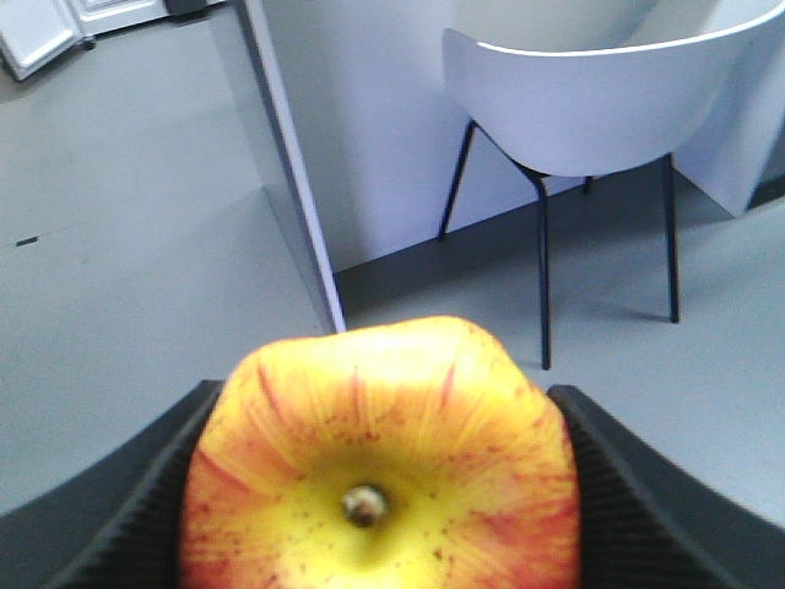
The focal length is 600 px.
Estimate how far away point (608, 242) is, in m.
1.661
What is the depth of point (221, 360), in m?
1.504
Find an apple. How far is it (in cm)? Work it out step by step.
Position in the image: (388, 457)
Opposite edges: (194, 452), (570, 452)
Size in pixels = 570 − 194 = 376 px
Physical size ≈ 5.9 cm
Depth = focal length × physical size ÷ size in pixels = 600 × 5.9 ÷ 376 = 9.4 cm
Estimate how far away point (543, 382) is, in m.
1.381
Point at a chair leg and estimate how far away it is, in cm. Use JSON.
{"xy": [445, 220], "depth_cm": 166.0}
